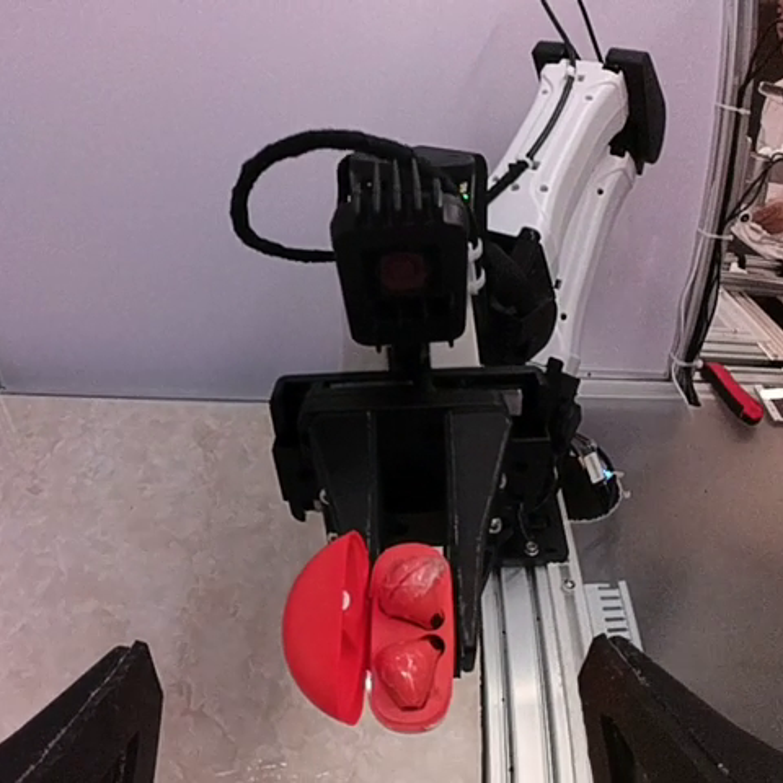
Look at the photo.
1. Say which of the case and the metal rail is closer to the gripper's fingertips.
case
